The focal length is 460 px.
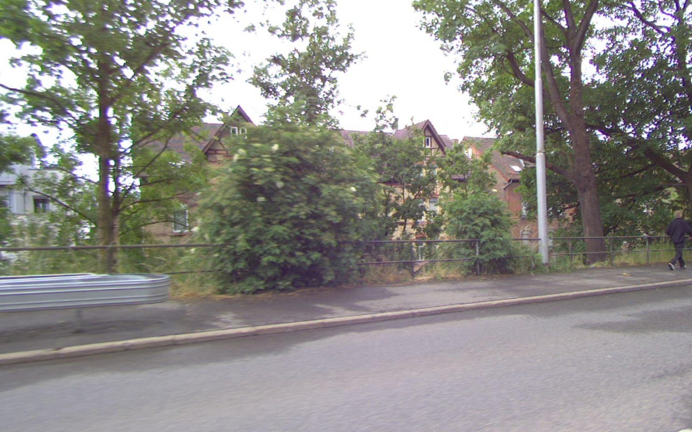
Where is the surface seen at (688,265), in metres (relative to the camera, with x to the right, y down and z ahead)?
(10.24, 1.44, 12.98)

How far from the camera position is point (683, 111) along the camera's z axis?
18984mm

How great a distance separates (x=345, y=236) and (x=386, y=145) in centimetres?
1507

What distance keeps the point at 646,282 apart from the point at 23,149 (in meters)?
20.1

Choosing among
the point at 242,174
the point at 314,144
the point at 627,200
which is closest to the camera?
the point at 242,174

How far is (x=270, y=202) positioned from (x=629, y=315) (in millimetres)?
6419

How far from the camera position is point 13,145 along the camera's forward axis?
1650 centimetres

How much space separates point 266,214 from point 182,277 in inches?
71.7

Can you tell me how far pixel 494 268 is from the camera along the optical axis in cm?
1144

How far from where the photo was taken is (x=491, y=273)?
1084 cm

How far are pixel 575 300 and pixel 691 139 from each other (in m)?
14.5

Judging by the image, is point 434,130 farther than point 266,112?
Yes

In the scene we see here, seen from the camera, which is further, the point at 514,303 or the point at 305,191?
the point at 305,191

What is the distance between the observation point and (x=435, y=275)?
34.1ft

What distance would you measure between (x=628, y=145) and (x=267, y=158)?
20771mm

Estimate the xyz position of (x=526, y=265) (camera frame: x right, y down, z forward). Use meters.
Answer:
(4.98, 1.30, 12.22)

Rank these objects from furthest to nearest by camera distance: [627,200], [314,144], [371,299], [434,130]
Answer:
[434,130] → [627,200] → [314,144] → [371,299]

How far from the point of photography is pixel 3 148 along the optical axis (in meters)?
16.0

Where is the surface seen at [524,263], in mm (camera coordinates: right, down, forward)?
(4963, 1278, 12371)

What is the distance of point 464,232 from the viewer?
452 inches

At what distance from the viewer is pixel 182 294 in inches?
318

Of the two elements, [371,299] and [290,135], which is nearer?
[371,299]

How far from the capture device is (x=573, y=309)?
24.2ft
